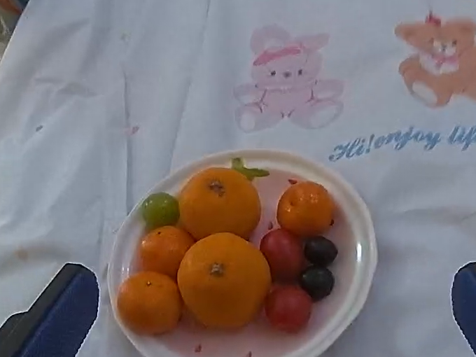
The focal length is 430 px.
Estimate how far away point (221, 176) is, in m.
0.32
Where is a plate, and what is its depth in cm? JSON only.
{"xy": [258, 353], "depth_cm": 25.9}
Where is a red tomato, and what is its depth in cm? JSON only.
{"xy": [285, 306], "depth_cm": 26.9}
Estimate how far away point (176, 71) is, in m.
0.48
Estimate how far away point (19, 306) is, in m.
0.30
